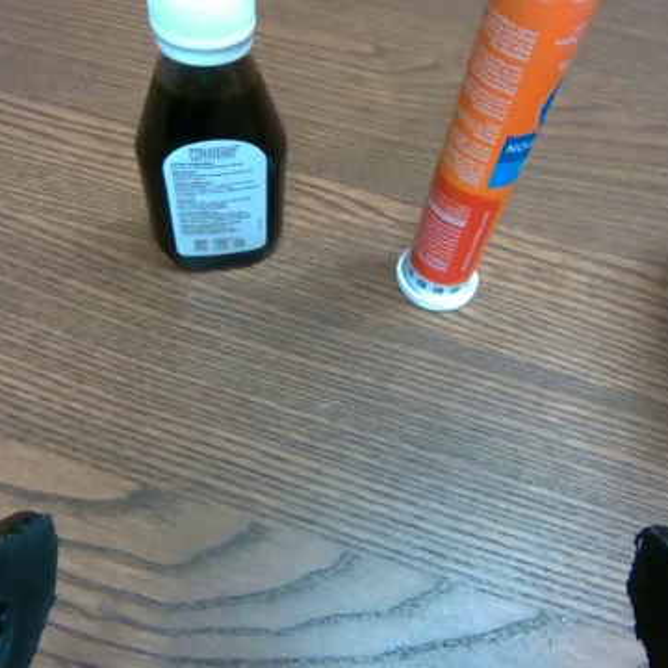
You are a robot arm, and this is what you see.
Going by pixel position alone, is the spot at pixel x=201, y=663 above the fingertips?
no
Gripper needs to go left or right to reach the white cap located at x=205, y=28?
left
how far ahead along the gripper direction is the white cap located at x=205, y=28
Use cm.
11.6
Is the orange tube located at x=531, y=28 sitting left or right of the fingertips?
right
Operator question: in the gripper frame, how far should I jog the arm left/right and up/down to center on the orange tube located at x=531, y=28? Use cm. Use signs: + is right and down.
4.9, -7.5
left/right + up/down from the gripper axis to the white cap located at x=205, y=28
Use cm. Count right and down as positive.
-3.8, -7.6
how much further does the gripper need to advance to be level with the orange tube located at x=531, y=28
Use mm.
101
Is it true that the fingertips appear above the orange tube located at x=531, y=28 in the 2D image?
no
